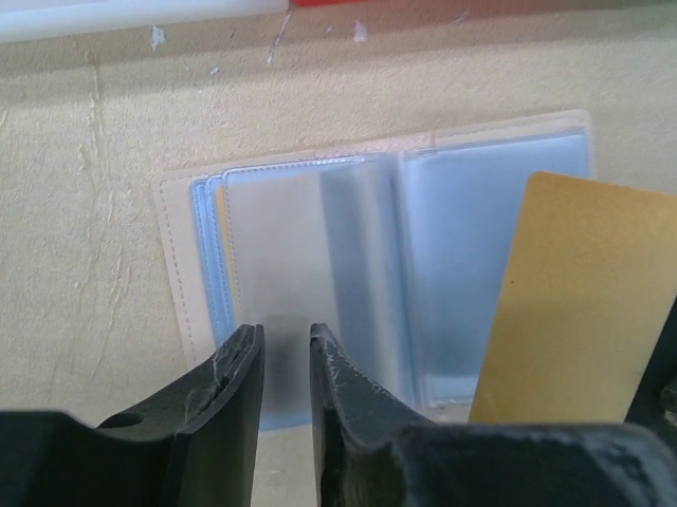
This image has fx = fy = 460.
At what distance from the camera does the spot at pixel x=328, y=198 appear?
~0.165m
How far apart are the spot at pixel x=518, y=62 and the spot at pixel x=165, y=110 in real space, point to point?
~0.129m
What depth would a depth sensor at the camera report for the spot at pixel x=518, y=62?
~0.170m
What distance is the spot at pixel x=165, y=110 from the camera at?
~0.157m
